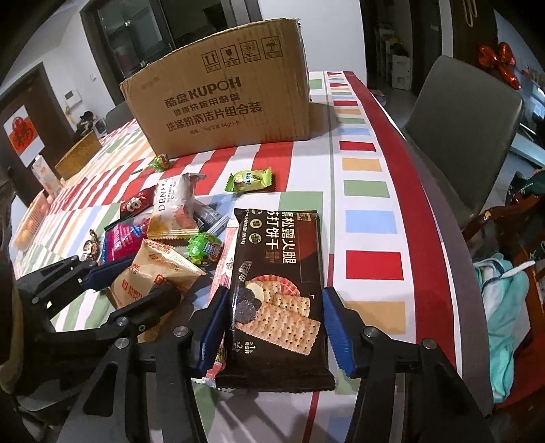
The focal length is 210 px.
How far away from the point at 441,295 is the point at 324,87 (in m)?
0.447

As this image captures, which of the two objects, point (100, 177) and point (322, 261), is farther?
point (100, 177)

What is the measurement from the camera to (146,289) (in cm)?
11.4

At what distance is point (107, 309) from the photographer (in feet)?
0.472

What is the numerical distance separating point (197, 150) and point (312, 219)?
204 mm

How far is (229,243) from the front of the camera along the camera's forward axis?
154mm

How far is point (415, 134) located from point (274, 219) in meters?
0.723

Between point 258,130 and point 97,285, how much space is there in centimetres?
22.5

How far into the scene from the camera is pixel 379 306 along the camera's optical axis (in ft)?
0.368

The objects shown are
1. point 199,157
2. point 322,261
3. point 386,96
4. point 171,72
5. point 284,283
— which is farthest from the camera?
point 386,96

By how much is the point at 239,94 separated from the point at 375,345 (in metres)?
0.237

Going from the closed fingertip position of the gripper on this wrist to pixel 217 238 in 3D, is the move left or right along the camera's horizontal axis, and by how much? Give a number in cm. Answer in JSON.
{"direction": "left", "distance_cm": 4.5}

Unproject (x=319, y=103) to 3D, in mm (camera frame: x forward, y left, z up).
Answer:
(300, -74, 221)

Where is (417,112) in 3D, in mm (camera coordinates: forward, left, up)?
(496, -478, 412)

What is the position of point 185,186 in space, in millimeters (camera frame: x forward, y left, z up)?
(150, 70, 37)

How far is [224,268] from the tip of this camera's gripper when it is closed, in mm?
40

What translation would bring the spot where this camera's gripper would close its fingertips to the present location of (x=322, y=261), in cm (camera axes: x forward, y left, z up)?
(0.6, -3.0, 1.9)

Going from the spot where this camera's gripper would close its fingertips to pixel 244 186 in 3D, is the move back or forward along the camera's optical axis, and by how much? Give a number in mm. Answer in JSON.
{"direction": "forward", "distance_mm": 56}

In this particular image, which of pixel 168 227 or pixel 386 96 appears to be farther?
pixel 386 96

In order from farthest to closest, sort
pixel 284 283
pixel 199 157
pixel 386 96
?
1. pixel 386 96
2. pixel 199 157
3. pixel 284 283

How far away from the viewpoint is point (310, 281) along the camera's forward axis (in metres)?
0.115

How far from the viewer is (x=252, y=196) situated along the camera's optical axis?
0.188 metres

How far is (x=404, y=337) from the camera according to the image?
0.316ft

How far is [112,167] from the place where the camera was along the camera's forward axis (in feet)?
1.169

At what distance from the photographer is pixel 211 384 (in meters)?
0.096

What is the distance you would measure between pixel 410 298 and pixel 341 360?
7.0cm

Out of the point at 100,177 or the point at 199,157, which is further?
the point at 100,177
